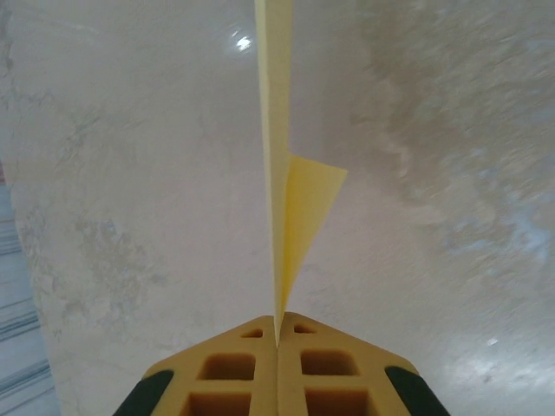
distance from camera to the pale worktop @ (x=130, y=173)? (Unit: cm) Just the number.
30
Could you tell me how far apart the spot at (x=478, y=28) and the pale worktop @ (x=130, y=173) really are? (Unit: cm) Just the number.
27
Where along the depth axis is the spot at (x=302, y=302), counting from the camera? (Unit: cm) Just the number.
22
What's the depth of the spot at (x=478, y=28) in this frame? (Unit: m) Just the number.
0.15
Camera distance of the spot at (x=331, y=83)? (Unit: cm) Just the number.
19
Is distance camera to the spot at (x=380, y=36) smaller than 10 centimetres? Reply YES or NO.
NO
